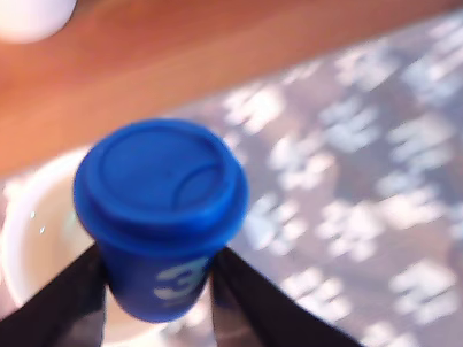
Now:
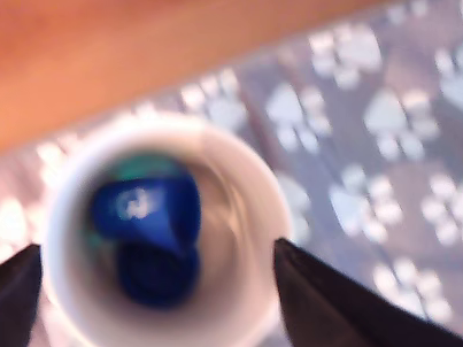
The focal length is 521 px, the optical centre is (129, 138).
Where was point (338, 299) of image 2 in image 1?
on the gripper
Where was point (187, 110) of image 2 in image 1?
hidden
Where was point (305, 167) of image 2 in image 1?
hidden
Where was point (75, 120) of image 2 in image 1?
[35, 161]
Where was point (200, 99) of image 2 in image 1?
hidden
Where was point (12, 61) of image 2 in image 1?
out of view
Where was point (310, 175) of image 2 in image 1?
hidden
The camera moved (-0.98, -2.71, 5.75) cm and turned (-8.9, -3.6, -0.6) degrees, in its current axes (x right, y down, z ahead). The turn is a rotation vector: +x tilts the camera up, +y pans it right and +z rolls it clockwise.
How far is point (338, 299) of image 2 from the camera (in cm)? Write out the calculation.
Match in image 1: it moves with the camera, so can't triangulate
Estimated depth ≈ 9.7 cm
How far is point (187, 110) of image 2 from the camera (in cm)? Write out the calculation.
Match in image 1: hidden, so can't triangulate
Estimated depth ≈ 26.6 cm
